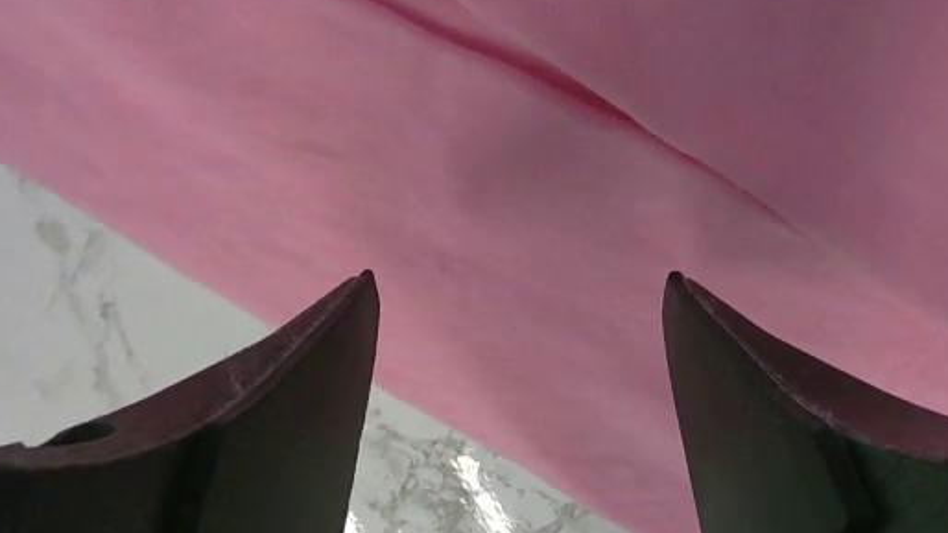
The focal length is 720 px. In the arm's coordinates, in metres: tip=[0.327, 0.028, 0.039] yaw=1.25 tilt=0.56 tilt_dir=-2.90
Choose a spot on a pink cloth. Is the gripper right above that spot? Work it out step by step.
Pink cloth: at (524, 35)
Going straight down, the gripper lands at: (557, 235)
Gap right in the picture ≈ -0.008 m
Gap up in the picture ≈ 0.048 m
Picture right, in the arm's axes = (cos(yaw), sin(yaw)) = (cos(1.25), sin(1.25)) = (0.315, 0.949)
Picture up, in the arm's axes = (-sin(yaw), cos(yaw)) = (-0.949, 0.315)
Move = gap right × picture right + gap up × picture up = -0.008 × (0.315, 0.949) + 0.048 × (-0.949, 0.315) = (-0.048, 0.008) m
Target = tip + move = (0.327, 0.028) + (-0.048, 0.008) = (0.279, 0.036) m
Distance to move = √((-0.048)² + 0.008²) = 0.049 m
Lined up (within 0.02 m)? 0.049 ≥ 0.02, so no
